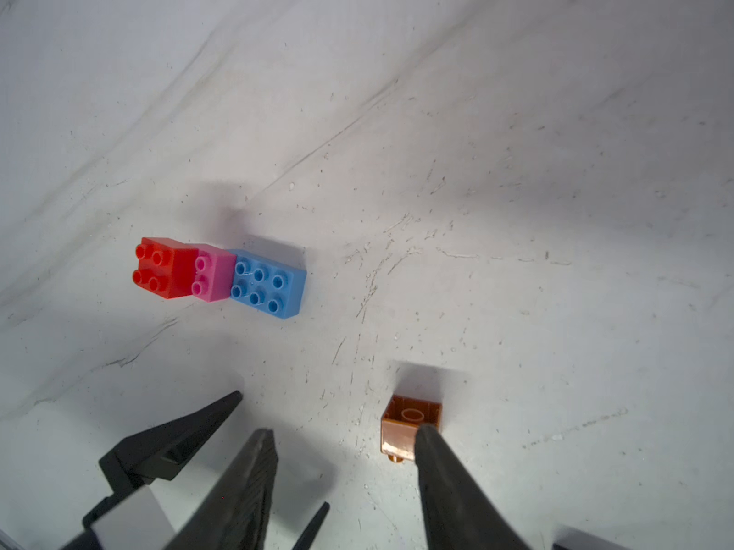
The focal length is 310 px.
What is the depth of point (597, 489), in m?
0.166
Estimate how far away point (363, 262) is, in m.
0.210
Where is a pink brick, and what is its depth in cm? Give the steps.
Position in the image: (214, 262)
Edge pixels: (196, 272), (233, 273)
Span in the image = sqrt((233 - 196)^2 + (273 - 272)^2) = 37 px
Physical span: about 2.4 cm
Depth = focal length * physical span / span in the image = 310 * 2.4 / 37 = 20.1 cm
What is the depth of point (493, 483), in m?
0.185
